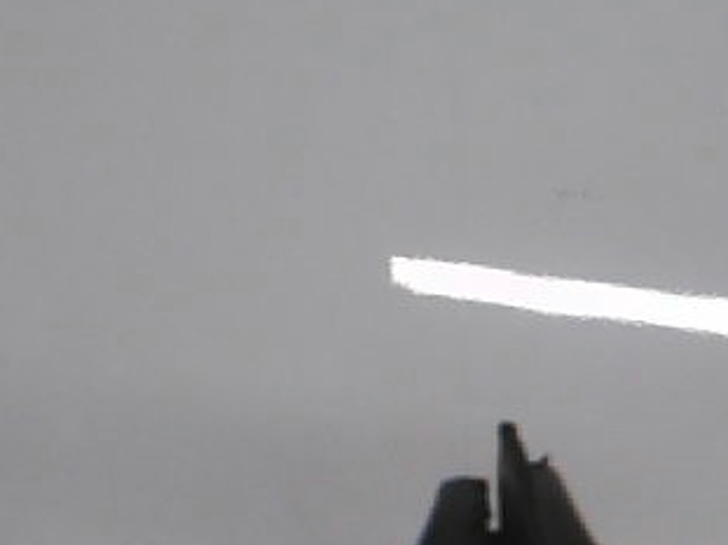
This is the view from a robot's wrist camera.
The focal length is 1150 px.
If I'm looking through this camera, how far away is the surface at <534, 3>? 33.6 centimeters.
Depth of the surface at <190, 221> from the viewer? Maybe 34.0 centimeters.
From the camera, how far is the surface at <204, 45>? It's about 34.4 centimeters away.
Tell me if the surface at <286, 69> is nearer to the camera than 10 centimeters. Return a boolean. False
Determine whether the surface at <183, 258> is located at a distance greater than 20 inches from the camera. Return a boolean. False
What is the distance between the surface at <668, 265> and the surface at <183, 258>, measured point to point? approx 14.0 centimeters
